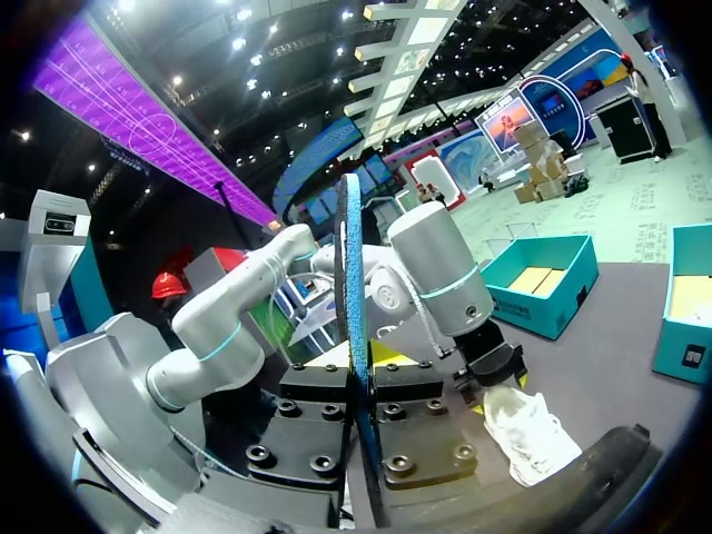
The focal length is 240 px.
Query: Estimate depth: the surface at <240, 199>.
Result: 770.2 centimetres
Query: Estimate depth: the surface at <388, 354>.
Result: 89.8 centimetres
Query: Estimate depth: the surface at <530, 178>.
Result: 369.0 centimetres
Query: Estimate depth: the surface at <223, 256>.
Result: 513.0 centimetres
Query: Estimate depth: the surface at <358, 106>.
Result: 705.2 centimetres
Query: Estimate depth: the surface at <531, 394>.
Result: 34.8 centimetres
